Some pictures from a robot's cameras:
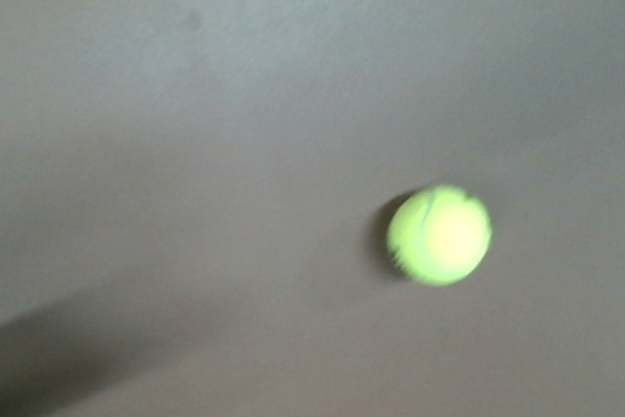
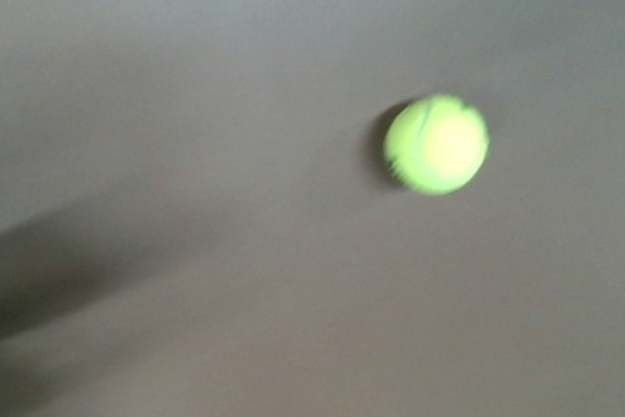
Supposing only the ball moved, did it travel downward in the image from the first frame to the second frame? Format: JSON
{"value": "no"}
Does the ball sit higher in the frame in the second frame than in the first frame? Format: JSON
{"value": "yes"}
